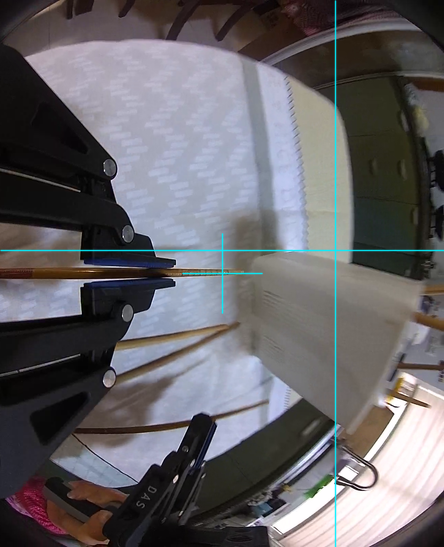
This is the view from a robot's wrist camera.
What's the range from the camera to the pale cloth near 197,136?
About 150 millimeters from the camera.
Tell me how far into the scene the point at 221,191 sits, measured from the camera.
The point at 221,191 sits about 175 millimeters away.
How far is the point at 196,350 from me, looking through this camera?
Around 202 millimeters.
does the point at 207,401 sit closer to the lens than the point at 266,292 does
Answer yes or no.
No
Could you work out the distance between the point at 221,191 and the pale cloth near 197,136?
Somewhere around 54 millimeters.
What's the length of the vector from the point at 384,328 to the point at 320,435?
782 millimeters or so.
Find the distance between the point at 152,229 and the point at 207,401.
About 216 millimeters, straight-line.
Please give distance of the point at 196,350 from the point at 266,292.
It's about 91 millimeters.
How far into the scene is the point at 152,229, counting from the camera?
About 152 millimeters from the camera.
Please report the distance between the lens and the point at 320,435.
I'd say 542 millimeters.
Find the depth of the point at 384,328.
Its depth is about 97 millimeters.
